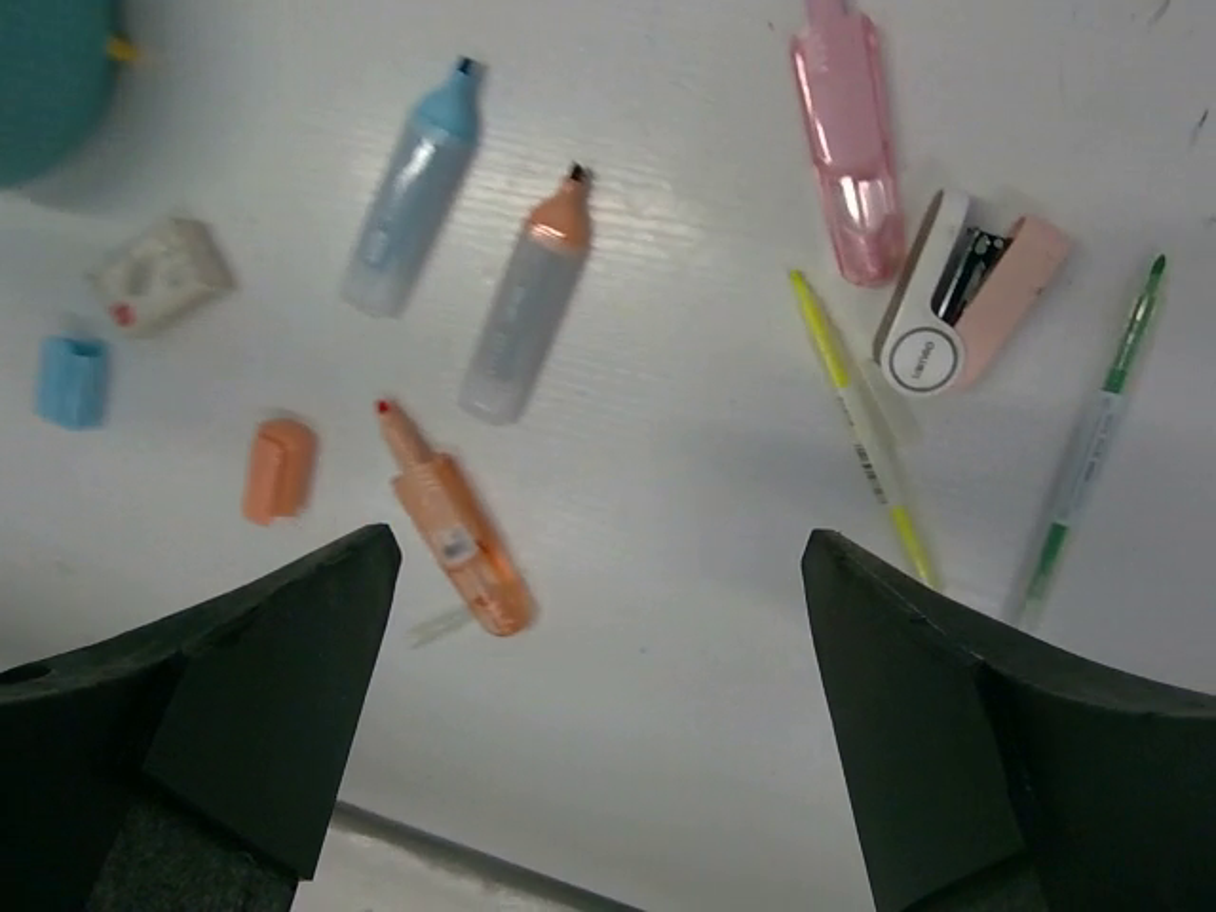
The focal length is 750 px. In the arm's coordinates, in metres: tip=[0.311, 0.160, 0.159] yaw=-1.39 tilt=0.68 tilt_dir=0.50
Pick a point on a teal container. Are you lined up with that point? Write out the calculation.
Teal container: at (57, 67)
Spot straight below the gripper: (703, 415)
Offset right in the picture ≈ -0.235 m
Offset up in the picture ≈ 0.127 m
Picture right, in the arm's axes = (cos(yaw), sin(yaw)) = (cos(-1.39), sin(-1.39)) = (0.180, -0.984)
Picture up, in the arm's axes = (-sin(yaw), cos(yaw)) = (0.984, 0.180)
Move = offset right · picture right + offset up · picture up = -0.235 · (0.180, -0.984) + 0.127 · (0.984, 0.180) = (0.083, 0.254) m
New position = tip + move = (0.311, 0.160) + (0.083, 0.254) = (0.394, 0.414) m
Length of the move = √(0.083² + 0.254²) = 0.267 m
Lined up (within 0.02 m)? 0.267 ≥ 0.02, so no
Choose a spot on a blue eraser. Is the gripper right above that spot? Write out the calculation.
Blue eraser: at (73, 365)
Spot straight below the gripper: (703, 415)
Offset right in the picture ≈ -0.285 m
Offset up in the picture ≈ 0.013 m
Picture right, in the arm's axes = (cos(yaw), sin(yaw)) = (cos(-1.39), sin(-1.39)) = (0.180, -0.984)
Picture up, in the arm's axes = (-sin(yaw), cos(yaw)) = (0.984, 0.180)
Move = offset right · picture right + offset up · picture up = -0.285 · (0.180, -0.984) + 0.013 · (0.984, 0.180) = (-0.039, 0.283) m
New position = tip + move = (0.311, 0.160) + (-0.039, 0.283) = (0.272, 0.443) m
Length of the move = √((-0.039)² + 0.283²) = 0.286 m
Lined up (within 0.02 m)? 0.286 ≥ 0.02, so no
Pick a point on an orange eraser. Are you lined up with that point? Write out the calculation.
Orange eraser: at (285, 445)
Spot straight below the gripper: (703, 415)
Offset right in the picture ≈ -0.178 m
Offset up in the picture ≈ -0.019 m
Picture right, in the arm's axes = (cos(yaw), sin(yaw)) = (cos(-1.39), sin(-1.39)) = (0.180, -0.984)
Picture up, in the arm's axes = (-sin(yaw), cos(yaw)) = (0.984, 0.180)
Move = offset right · picture right + offset up · picture up = -0.178 · (0.180, -0.984) + (-0.019) · (0.984, 0.180) = (-0.051, 0.172) m
New position = tip + move = (0.311, 0.160) + (-0.051, 0.172) = (0.260, 0.332) m
Length of the move = √((-0.051)² + 0.172²) = 0.179 m
Lined up (within 0.02 m)? 0.179 ≥ 0.02, so no
